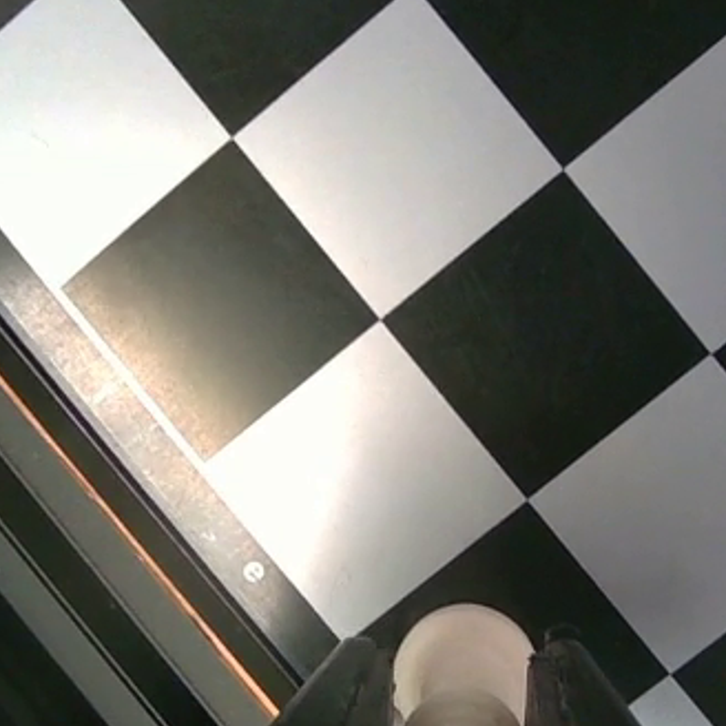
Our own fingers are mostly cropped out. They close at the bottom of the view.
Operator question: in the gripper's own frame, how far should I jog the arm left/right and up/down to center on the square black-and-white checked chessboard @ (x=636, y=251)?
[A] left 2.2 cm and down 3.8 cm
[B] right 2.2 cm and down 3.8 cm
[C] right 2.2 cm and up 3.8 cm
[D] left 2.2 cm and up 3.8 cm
C
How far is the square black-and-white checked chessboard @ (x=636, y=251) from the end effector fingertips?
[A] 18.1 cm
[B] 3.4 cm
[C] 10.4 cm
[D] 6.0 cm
D
